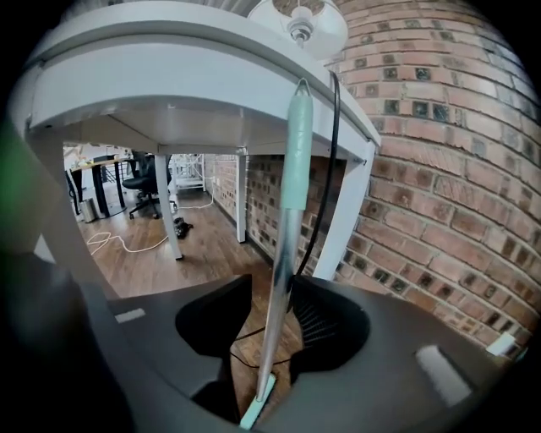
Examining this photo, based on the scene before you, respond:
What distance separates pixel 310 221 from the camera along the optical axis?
1.692 ft

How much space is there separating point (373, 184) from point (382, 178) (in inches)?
1.30

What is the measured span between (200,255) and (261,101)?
99.1 centimetres

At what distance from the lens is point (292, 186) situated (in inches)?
3.50

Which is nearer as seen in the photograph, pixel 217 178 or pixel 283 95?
pixel 283 95

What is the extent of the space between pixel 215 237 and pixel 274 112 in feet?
3.779

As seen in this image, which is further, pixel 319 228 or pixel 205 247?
pixel 205 247

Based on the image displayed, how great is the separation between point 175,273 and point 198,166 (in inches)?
112.03

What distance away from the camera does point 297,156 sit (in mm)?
86

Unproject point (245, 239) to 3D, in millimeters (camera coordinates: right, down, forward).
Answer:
(-213, 233, 1072)

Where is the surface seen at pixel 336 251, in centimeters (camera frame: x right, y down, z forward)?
(19.5, 11.4, 34.2)

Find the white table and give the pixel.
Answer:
[194,76]

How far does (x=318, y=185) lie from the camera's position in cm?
46.0

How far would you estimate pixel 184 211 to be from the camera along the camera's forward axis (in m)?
1.512

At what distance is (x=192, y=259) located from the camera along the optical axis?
793mm

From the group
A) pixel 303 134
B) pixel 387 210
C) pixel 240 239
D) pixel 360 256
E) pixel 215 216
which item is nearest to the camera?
pixel 303 134

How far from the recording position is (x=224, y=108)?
7.9 centimetres

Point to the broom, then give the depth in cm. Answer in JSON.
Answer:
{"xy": [288, 228], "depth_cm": 9.2}

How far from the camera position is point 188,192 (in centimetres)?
237.0
